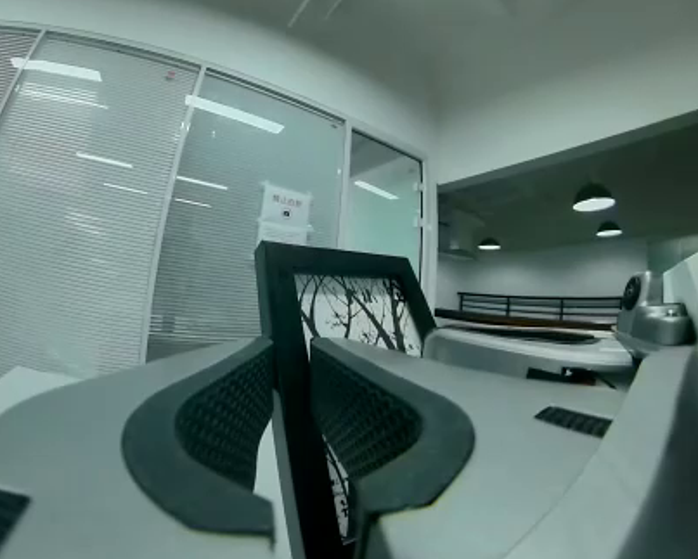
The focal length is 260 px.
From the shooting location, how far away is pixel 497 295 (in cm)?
740.5

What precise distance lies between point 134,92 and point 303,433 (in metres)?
1.761

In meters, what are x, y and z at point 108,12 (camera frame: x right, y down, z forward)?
(-1.449, -1.617, 0.624)

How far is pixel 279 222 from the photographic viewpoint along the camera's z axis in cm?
154.8

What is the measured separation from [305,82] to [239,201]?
110.6 cm

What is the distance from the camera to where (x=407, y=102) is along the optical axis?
7.521 ft

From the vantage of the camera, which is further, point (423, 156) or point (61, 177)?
point (423, 156)

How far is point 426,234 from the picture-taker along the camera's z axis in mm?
2450

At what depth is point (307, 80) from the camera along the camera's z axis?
5.212 ft

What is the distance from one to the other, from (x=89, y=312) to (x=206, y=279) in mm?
651

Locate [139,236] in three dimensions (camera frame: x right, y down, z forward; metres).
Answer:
(-1.056, -0.175, 1.051)

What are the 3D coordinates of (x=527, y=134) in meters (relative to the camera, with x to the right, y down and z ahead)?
(1.533, -1.085, 1.811)

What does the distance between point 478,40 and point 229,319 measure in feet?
11.375

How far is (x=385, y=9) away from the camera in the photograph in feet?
5.627

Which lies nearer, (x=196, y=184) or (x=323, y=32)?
(x=196, y=184)

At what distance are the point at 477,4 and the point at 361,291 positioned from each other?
10.333 feet

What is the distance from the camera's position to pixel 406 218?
7.880ft

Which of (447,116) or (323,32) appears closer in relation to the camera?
(323,32)

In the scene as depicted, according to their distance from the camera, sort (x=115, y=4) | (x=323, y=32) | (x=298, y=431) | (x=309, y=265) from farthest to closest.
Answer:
(x=323, y=32) → (x=115, y=4) → (x=309, y=265) → (x=298, y=431)

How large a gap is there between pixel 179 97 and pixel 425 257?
91.31 inches

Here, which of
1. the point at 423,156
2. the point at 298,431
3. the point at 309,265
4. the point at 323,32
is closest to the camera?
the point at 298,431

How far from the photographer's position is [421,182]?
2.473 m

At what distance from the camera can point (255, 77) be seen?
1.312 m
